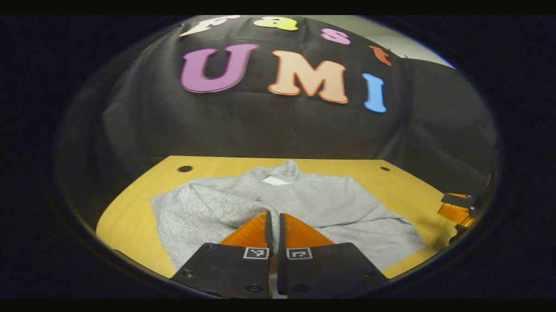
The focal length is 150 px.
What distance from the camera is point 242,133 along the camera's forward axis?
0.557 metres

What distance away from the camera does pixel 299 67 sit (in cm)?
47.5

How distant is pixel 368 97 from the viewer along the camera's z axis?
538mm

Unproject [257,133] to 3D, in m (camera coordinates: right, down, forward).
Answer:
(-0.079, -0.101, 0.567)

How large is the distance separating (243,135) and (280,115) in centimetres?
17.0

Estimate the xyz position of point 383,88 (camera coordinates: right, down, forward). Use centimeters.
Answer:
(52.1, -38.7, 52.7)

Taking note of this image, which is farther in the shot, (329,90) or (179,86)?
(329,90)

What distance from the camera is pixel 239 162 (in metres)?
0.545

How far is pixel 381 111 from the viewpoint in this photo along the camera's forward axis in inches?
22.09

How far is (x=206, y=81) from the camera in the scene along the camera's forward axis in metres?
0.430

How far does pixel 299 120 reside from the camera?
1.850 ft

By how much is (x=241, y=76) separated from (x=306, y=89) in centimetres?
25.1

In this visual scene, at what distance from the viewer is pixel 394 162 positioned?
65.8cm

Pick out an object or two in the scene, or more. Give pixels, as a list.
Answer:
- wooden table (129, 213)
- grey sweatshirt (324, 204)

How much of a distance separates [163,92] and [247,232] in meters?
0.634

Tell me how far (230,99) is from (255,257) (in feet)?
1.790

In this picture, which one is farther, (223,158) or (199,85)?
(223,158)
